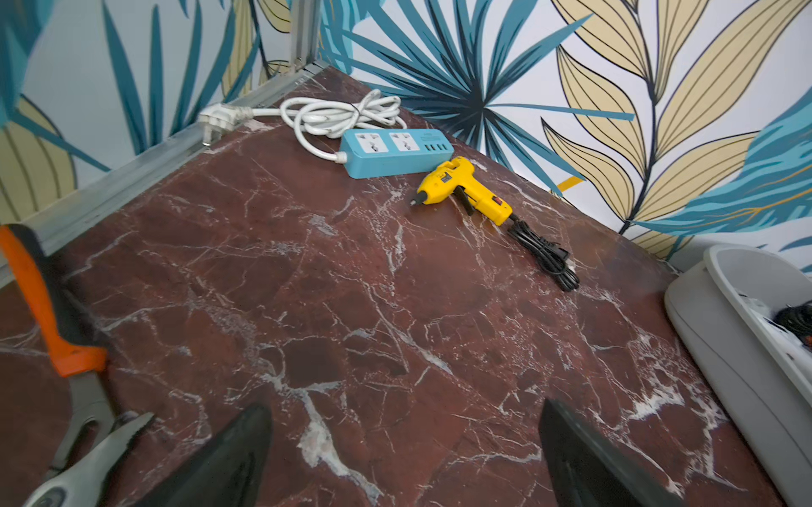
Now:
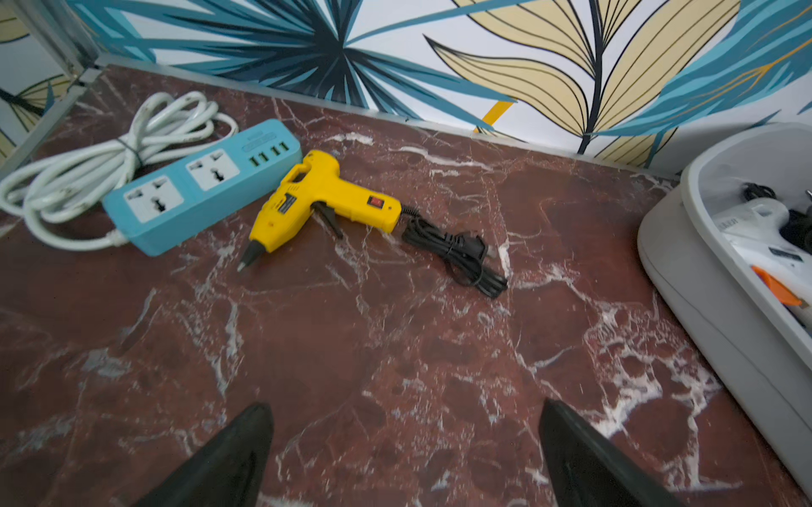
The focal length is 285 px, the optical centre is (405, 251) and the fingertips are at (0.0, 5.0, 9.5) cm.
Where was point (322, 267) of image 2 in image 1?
[455, 228]
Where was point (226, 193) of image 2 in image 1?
[409, 158]
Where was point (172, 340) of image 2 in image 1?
[362, 229]
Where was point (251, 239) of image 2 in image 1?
[419, 190]
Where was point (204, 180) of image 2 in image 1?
[399, 145]
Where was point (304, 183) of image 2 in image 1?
[455, 172]
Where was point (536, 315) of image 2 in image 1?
[594, 316]
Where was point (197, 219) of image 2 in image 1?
[389, 166]
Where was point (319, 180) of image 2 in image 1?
[464, 174]
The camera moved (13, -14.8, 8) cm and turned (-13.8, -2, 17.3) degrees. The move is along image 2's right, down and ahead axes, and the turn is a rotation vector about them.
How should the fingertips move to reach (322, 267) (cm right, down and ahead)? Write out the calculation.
Same point in image 1: (455, 228)
Lens distortion: small
Corrected for the turn = (455, 228) rotated by (13.8, 2, -17.3) degrees = (448, 140)
Disparity in y = 140 − 267 = -127 px
Pixels from centre = 140 − 251 = -111 px
Depth = (focal length × move down − pixels from centre × move ahead) ÷ disparity = (285 × (-14.8) − (-111) × 8) ÷ (-127) = (-4218 − (-888)) ÷ (-127) = -3330 ÷ (-127) = 26.2 cm
Right of the camera ≈ -7.6 cm
Down from the camera ≈ 1.3 cm
From the fingertips = (right, down, depth) − fingertips = (-7.6, 1.3, 26.2) − (0.0, 5.0, 9.5) = (-7.6, -3.7, 16.7) cm
Is that point where the fingertips would close? no
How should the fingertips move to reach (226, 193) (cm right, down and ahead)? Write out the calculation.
Same point in image 1: (409, 158)
Lens distortion: small
Corrected for the turn = (409, 158) rotated by (13.8, 2, -17.3) degrees = (378, 77)
Disparity in x = 378 − 226 = 152 px
Pixels from centre = 378 − 405 = -27 px
Depth = (focal length × move right − pixels from centre × move ahead) ÷ disparity = (285 × 13 − (-27) × 8) ÷ 152 = (3705 − (-216)) ÷ 152 = 3921 ÷ 152 = 25.8 cm
Right of the camera ≈ -16.2 cm
Down from the camera ≈ -5.0 cm
From the fingertips = (right, down, depth) − fingertips = (-16.2, -5.0, 25.8) − (0.0, 5.0, 9.5) = (-16.2, -10.0, 16.3) cm
Is that point where the fingertips would close? no
